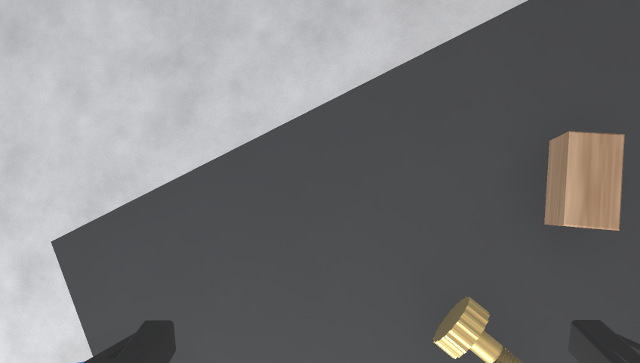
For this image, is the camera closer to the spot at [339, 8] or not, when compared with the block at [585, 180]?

No.

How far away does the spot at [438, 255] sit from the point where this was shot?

~0.334m.

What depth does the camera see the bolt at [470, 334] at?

~0.292m.

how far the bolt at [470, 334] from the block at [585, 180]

~0.117m.

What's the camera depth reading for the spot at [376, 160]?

~0.347m.

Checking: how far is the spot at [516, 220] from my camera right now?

~0.327m.

